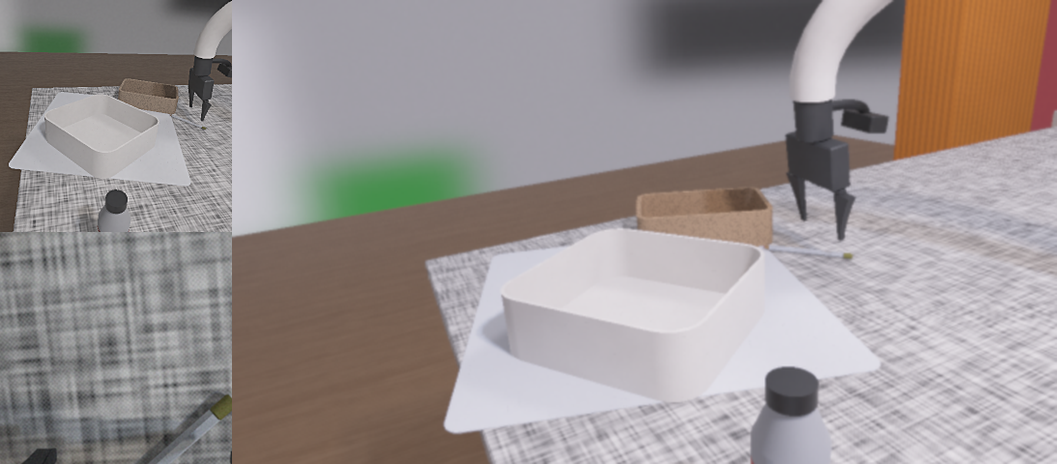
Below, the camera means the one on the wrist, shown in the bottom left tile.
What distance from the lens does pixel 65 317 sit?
17.6 centimetres

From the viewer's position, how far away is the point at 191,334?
16.7cm

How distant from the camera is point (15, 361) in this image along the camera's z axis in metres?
0.181

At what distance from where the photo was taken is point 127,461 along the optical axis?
17.6 centimetres

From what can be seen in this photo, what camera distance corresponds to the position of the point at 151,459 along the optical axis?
0.571 feet

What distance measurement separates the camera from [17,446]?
18.4 centimetres

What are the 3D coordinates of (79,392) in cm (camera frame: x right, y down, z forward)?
(-2.0, 2.5, 17.7)

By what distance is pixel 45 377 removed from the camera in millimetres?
179

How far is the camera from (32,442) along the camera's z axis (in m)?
0.183

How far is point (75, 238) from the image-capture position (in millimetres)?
172
